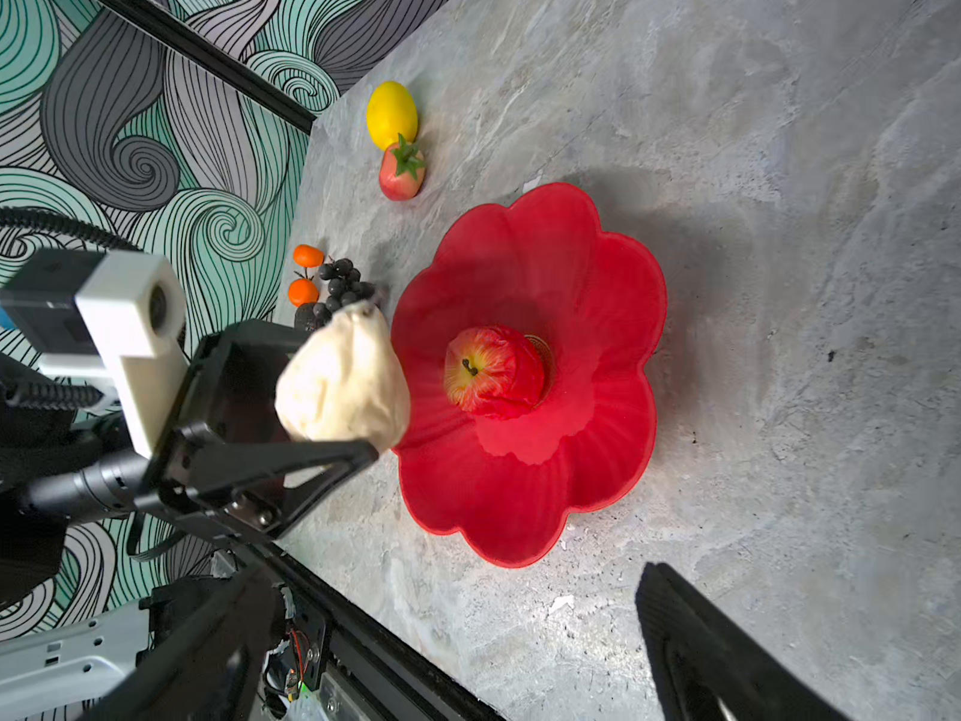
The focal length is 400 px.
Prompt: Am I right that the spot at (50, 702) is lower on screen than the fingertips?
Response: yes

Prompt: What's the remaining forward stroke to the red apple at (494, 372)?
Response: 18.2 centimeters

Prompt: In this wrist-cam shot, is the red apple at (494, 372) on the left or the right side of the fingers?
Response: right

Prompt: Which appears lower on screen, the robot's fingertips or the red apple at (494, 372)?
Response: the robot's fingertips

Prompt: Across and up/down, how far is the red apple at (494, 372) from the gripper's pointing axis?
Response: right by 3.0 centimeters; down by 4.5 centimeters

